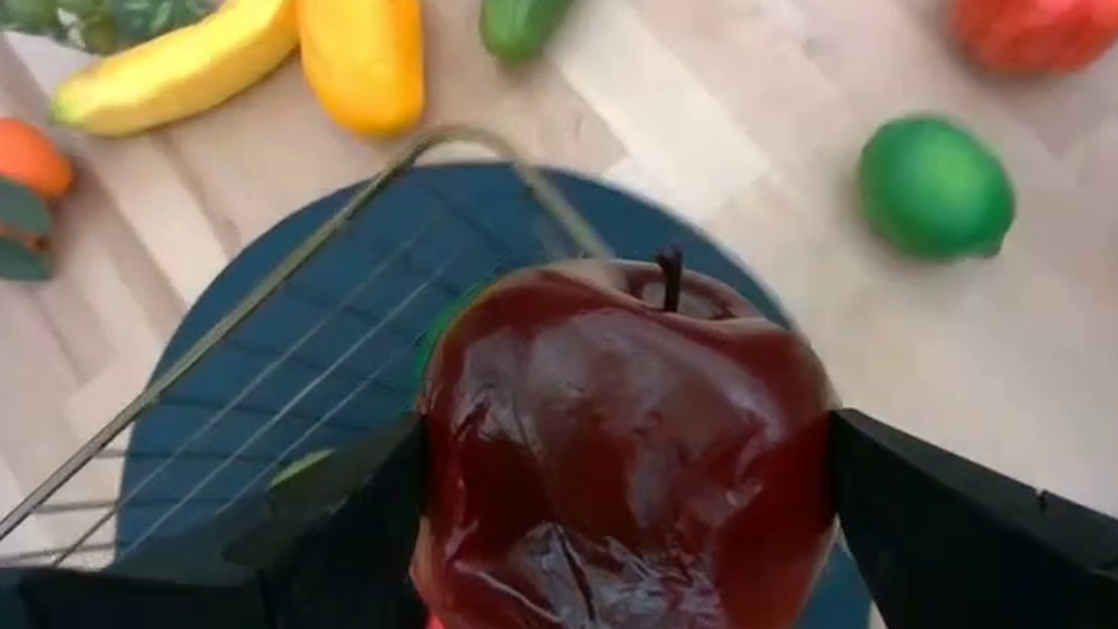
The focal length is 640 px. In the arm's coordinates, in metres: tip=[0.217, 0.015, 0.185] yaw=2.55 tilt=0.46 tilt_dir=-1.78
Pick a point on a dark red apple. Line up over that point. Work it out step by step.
Dark red apple: pixel (628, 463)
Spot straight below the gripper: (622, 434)
Gap right in the image ≈ 0.003 m
Gap up in the image ≈ -0.002 m
Image right, in the arm's axes = (cos(yaw), sin(yaw)) = (cos(2.55), sin(2.55)) = (-0.830, 0.558)
Image up, in the arm's axes = (-sin(yaw), cos(yaw)) = (-0.558, -0.830)
Move = gap right × image right + gap up × image up = 0.003 × (-0.830, 0.558) + (-0.002) × (-0.558, -0.830) = (-0.001, 0.003) m
New position = tip + move = (0.217, 0.015) + (-0.001, 0.003) = (0.216, 0.018) m
Distance to move = √((-0.001)² + 0.003²) = 0.003 m
Lined up before moving (within 0.02 m)? 0.003 < 0.02, so yes
